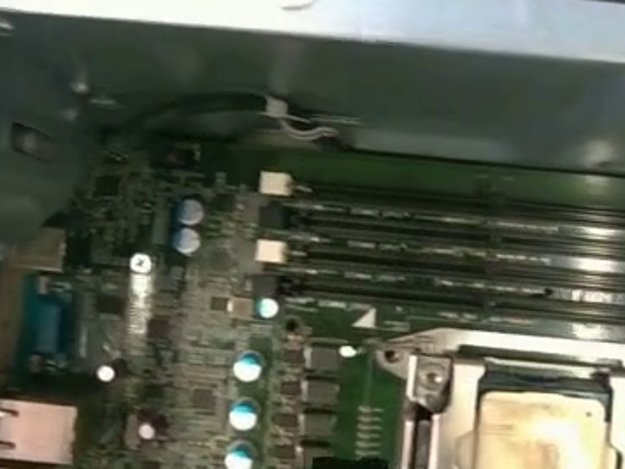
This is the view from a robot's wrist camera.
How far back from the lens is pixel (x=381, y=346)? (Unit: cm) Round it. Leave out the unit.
22

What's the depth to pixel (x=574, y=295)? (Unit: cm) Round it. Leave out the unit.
22

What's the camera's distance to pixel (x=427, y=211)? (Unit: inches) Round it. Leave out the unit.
9

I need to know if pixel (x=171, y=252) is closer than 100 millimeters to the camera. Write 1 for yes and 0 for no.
0

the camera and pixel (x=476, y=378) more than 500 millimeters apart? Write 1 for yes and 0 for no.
0

